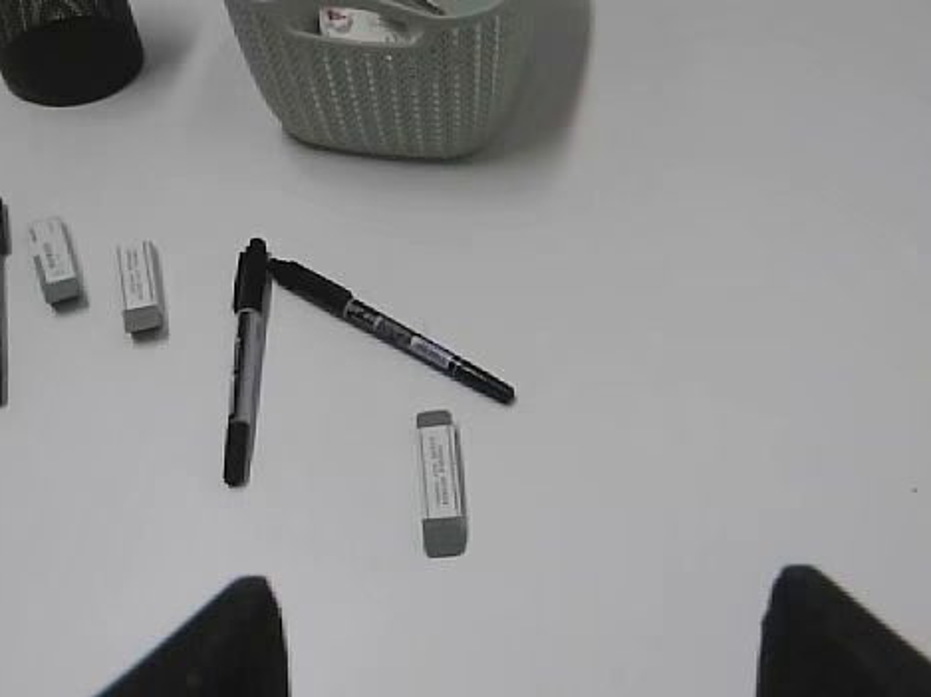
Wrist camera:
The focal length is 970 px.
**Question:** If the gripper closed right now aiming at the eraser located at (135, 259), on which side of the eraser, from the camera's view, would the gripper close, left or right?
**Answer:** right

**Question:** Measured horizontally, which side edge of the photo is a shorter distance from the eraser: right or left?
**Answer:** left

